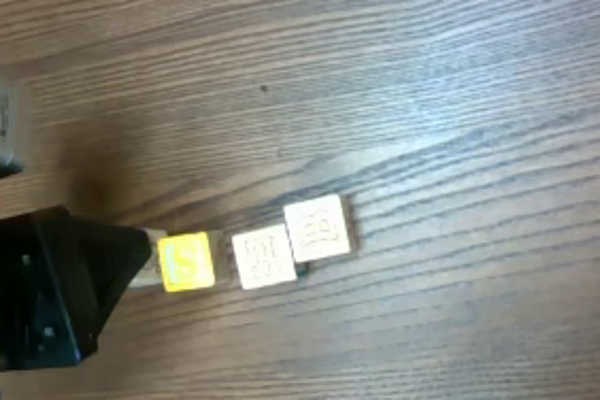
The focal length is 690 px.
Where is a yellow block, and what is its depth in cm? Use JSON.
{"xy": [184, 250], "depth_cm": 38.0}
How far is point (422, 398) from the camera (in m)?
0.378
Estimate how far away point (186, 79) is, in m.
0.398
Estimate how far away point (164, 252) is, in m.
0.385
